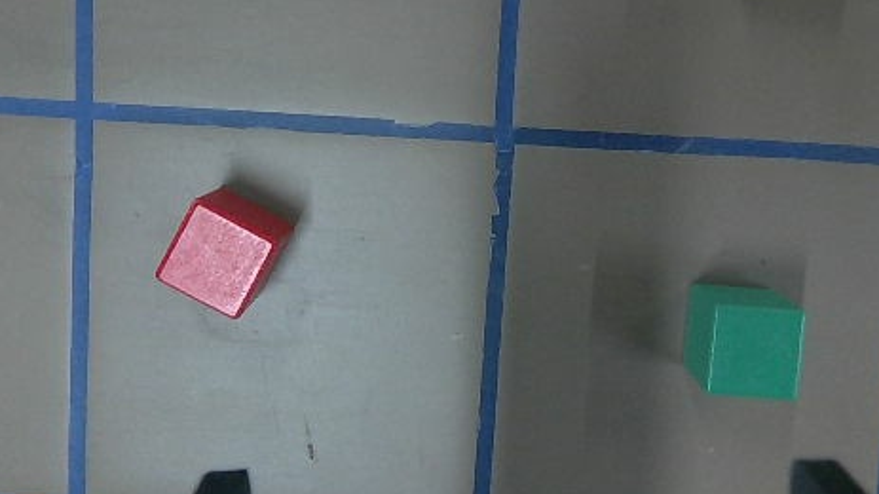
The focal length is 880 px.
Q: how wide the red block is? A rough figure will do.
A: About 5cm.
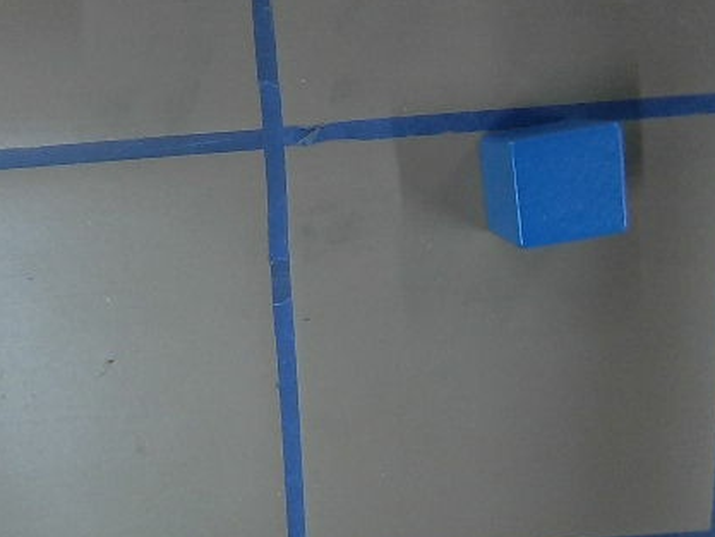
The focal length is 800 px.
Q: how wide the blue block is? A rough figure will do.
A: About 6cm.
